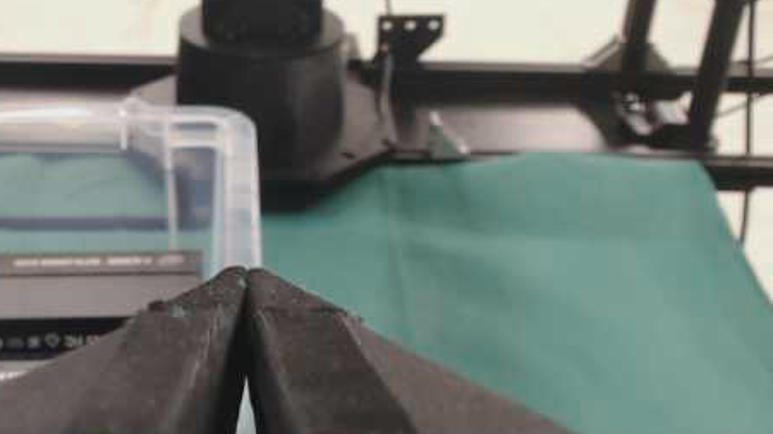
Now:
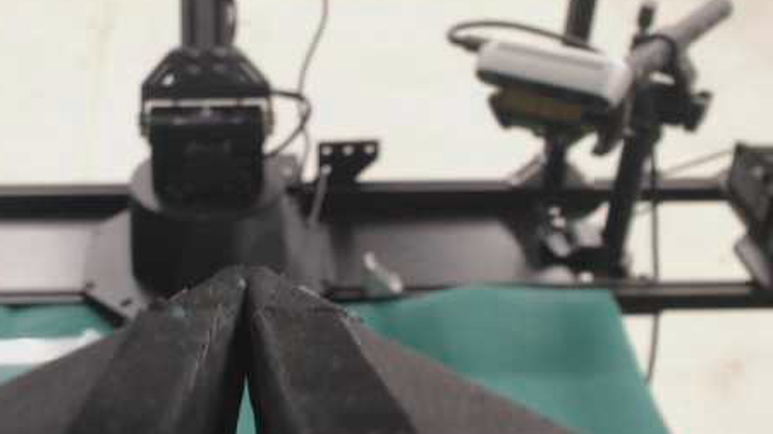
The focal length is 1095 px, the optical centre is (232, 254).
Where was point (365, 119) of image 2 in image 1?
hidden
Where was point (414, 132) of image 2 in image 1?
hidden
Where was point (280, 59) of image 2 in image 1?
hidden
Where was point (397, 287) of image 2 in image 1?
[464, 150]
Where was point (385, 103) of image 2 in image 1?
hidden
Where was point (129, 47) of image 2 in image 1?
[176, 18]
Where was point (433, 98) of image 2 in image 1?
hidden
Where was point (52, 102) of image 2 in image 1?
hidden
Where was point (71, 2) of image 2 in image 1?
out of view
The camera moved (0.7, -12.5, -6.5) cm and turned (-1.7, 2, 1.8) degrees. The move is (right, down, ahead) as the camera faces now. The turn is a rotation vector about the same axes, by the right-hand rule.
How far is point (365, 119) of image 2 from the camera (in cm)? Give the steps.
Match in image 1: hidden, so can't triangulate
Depth by eye ~ 232.7 cm
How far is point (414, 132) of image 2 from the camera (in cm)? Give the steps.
Match in image 1: hidden, so can't triangulate
Depth by eye ~ 227.8 cm
